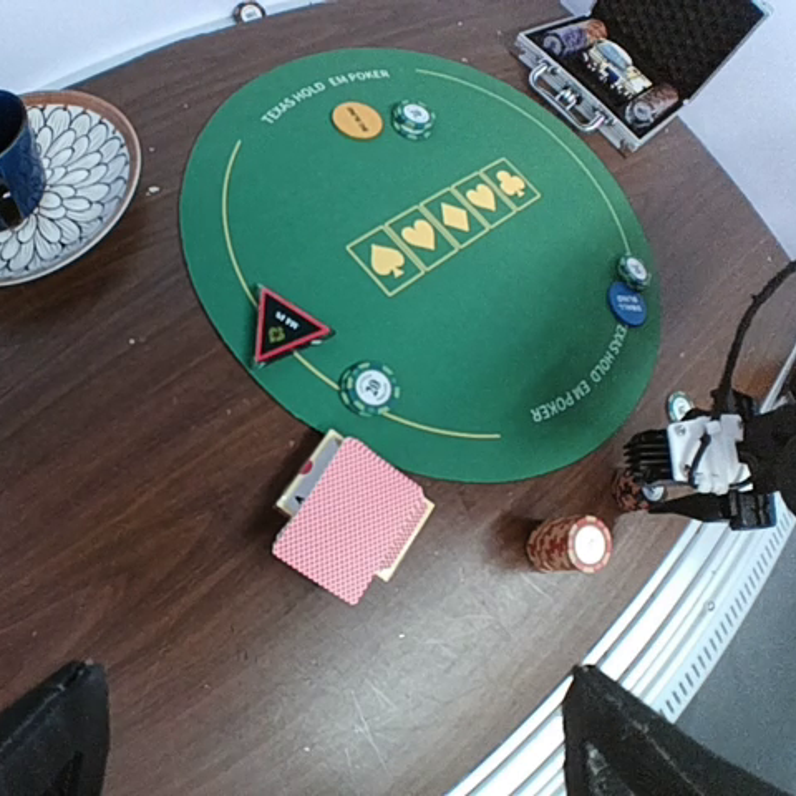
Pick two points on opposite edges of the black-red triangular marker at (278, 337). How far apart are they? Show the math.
Real size ≈ 5.1 cm
Edges: (261, 364), (298, 308)
Apparent size = √((298 − 261)² + (364 − 308)²) = 67 px
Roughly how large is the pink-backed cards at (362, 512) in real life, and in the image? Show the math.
Real size ≈ 9.2 cm
Edges: (314, 582), (394, 468)
Apparent size = √((394 − 314)² + (582 − 468)²) = 139 px
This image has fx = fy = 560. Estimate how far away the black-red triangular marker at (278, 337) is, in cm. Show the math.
Distance from the camera = focal length × real size / apparent size = 560 × 5.1 / 67 = 42.6 cm
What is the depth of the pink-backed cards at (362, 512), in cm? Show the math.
Distance from the camera = focal length × real size / apparent size = 560 × 9.2 / 139 = 37.1 cm
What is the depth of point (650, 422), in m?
0.467
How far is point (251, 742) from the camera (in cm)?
33.2
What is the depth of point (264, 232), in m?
0.437
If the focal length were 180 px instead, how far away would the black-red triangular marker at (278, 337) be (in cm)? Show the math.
Distance from the camera = focal length × real size / apparent size = 180 × 5.1 / 67 = 13.7 cm
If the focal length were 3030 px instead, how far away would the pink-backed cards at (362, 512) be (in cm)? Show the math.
Distance from the camera = focal length × real size / apparent size = 3030 × 9.2 / 139 = 200.5 cm
